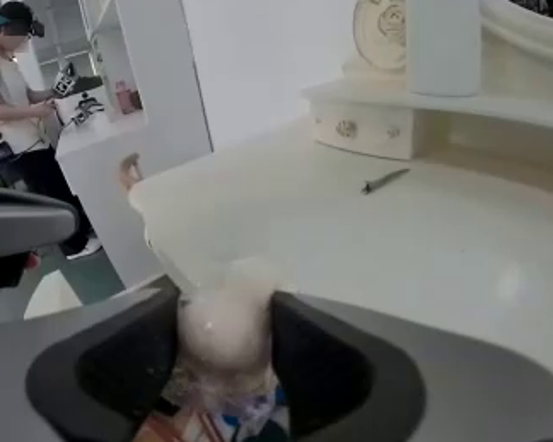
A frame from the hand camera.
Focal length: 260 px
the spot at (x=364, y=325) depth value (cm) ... 7.9
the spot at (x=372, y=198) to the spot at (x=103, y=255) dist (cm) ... 160.2
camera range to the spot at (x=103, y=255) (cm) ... 137.4
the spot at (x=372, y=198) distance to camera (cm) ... 28.5
